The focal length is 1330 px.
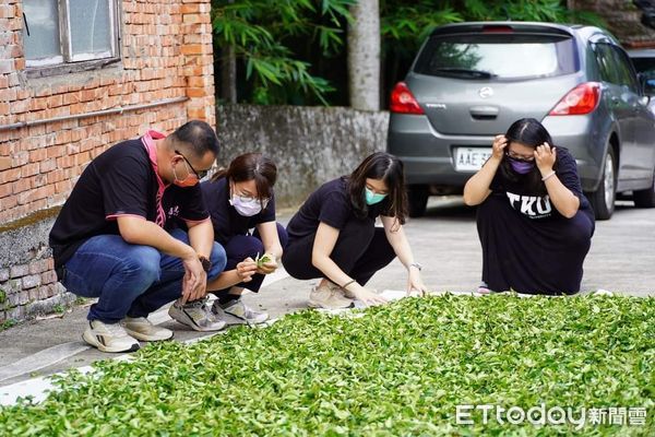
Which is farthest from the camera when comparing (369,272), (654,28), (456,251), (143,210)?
(654,28)

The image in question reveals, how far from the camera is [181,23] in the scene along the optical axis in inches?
423

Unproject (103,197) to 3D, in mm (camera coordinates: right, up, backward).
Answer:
(-1215, 115, -7223)

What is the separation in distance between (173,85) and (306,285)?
7.06ft

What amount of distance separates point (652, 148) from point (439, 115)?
2.98m

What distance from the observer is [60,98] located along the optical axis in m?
8.93

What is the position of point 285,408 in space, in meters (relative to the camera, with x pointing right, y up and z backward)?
(-0.18, -0.81, -5.72)

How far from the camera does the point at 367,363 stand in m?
6.53

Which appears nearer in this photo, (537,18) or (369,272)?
(369,272)

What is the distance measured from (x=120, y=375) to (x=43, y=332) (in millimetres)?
1769

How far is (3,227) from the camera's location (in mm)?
8078

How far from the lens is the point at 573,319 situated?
7.61 m

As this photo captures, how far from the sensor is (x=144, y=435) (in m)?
5.32

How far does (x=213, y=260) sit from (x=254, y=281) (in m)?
0.67

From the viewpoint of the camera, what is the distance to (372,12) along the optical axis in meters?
15.4

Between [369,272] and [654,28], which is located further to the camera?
[654,28]

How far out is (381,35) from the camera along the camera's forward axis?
1658 centimetres

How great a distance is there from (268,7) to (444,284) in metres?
5.45

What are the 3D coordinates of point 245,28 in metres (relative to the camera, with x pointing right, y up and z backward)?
(-0.82, 1.88, -13.23)

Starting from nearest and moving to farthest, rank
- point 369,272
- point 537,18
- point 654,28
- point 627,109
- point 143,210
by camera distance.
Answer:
point 143,210 → point 369,272 → point 627,109 → point 537,18 → point 654,28

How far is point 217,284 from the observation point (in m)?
7.86

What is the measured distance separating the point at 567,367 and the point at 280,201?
8195mm

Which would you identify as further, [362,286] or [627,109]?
[627,109]
